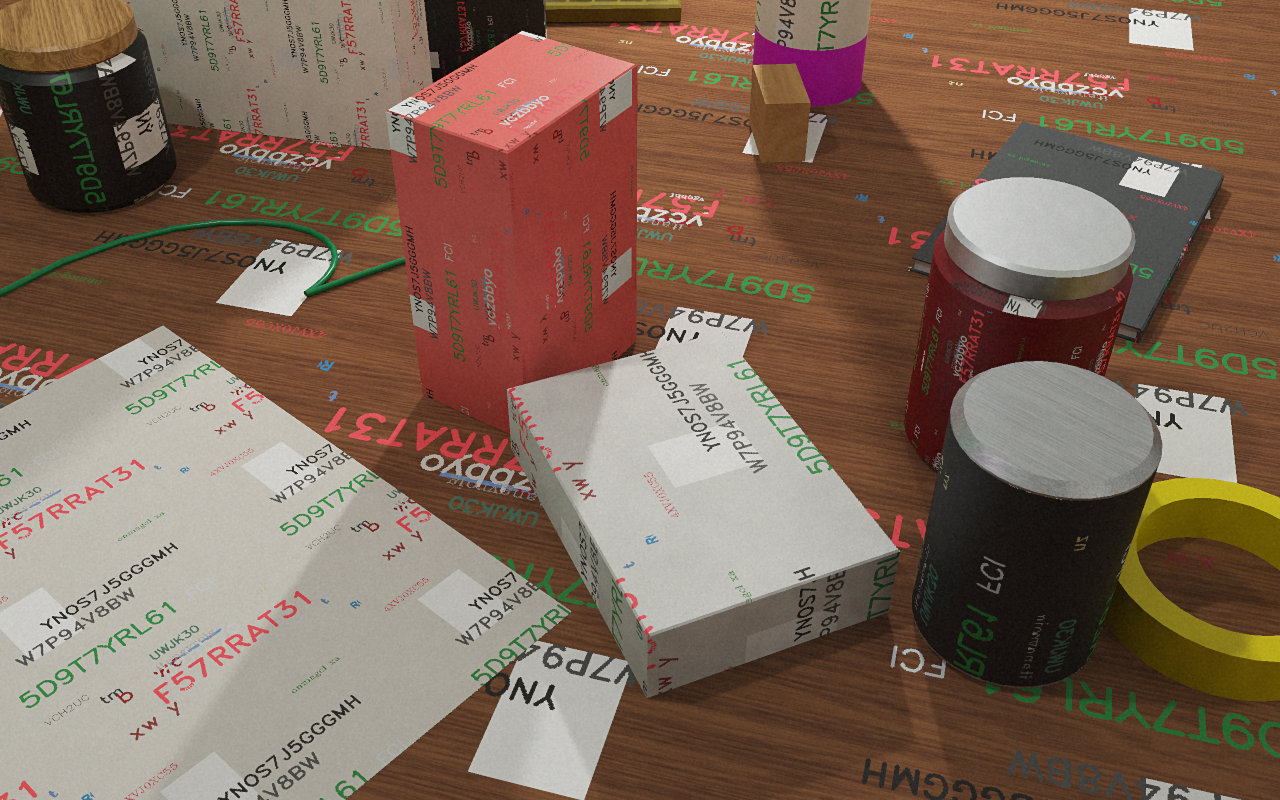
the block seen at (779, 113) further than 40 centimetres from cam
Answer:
Yes.
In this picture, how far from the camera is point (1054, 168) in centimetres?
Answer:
80.5 centimetres.
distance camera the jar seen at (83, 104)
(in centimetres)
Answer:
73.0 centimetres.
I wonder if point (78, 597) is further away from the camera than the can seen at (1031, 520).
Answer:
Yes.
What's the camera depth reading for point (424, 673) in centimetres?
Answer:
51.7 centimetres.
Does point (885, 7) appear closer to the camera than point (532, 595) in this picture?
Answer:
No.
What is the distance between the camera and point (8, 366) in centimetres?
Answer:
66.5 centimetres.
